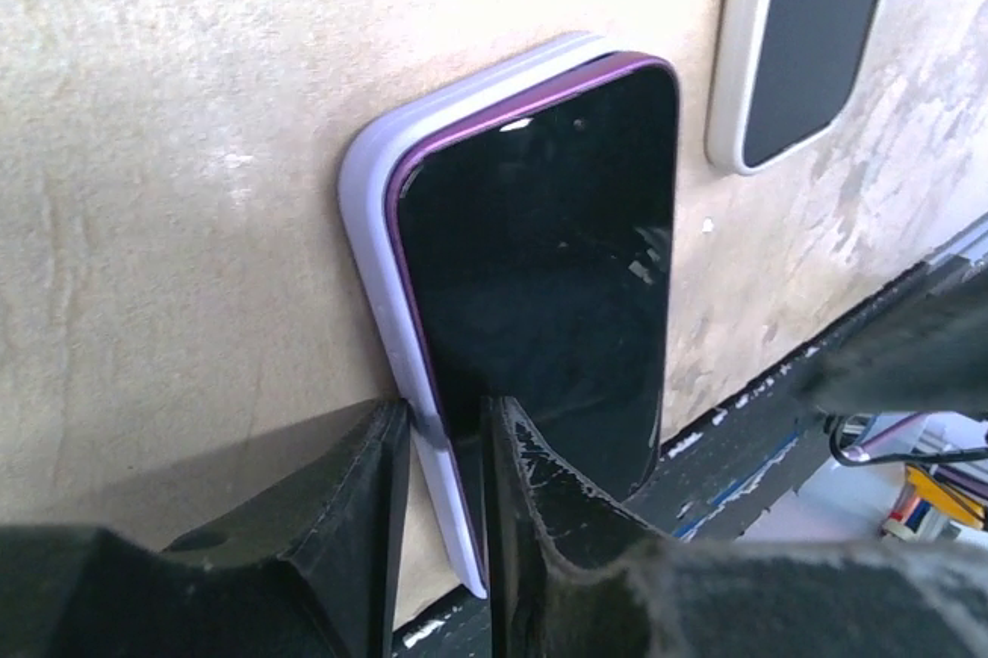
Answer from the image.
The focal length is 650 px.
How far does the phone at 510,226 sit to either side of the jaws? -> Right by 0.5 inches.
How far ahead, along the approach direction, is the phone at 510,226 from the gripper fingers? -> 0.6 inches.
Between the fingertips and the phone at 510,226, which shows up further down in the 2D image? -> The fingertips.
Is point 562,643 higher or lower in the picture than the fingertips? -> Lower.
